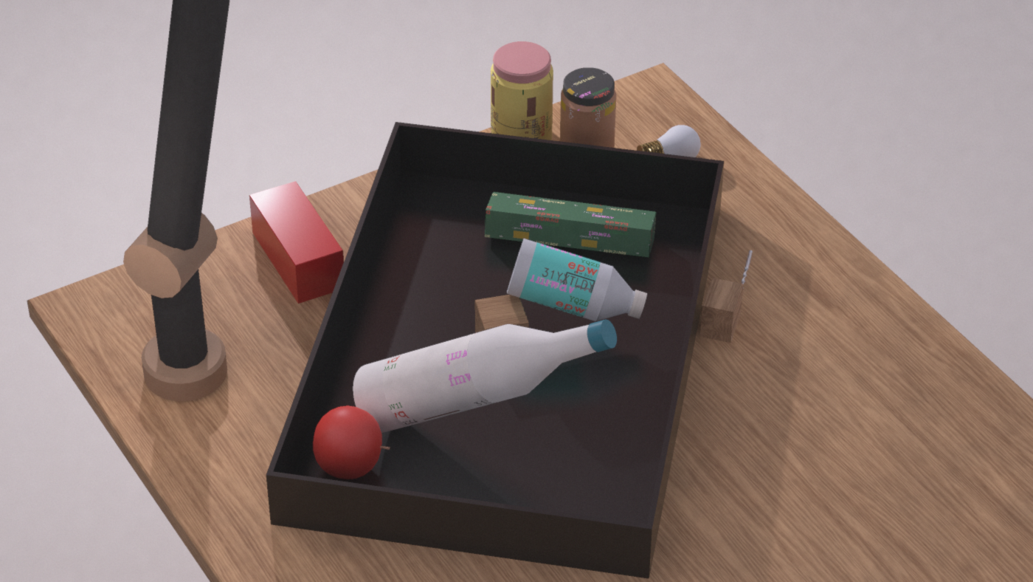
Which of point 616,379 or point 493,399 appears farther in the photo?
point 616,379

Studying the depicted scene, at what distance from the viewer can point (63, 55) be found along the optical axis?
13.677ft

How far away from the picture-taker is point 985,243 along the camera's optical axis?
3804mm

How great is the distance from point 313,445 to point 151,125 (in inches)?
63.39

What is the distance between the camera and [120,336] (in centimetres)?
272.2

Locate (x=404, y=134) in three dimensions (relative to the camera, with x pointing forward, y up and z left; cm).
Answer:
(289.9, 19.0, 13.5)

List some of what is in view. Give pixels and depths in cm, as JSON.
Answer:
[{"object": "box", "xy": [296, 241], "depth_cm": 275.5}]

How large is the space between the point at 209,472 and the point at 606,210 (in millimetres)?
585

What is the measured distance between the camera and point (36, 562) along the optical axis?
3296 mm

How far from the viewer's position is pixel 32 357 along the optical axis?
3.60 metres

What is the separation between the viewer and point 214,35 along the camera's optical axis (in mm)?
2307

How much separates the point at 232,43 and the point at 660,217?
152.2 centimetres

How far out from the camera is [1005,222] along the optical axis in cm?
384.2

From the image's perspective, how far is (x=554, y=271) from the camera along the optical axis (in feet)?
8.70

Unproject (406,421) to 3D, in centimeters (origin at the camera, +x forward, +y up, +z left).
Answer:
(255.6, -13.9, 11.8)

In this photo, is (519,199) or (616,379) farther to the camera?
(519,199)

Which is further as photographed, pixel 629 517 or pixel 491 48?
pixel 491 48

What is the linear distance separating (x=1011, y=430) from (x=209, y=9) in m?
0.99
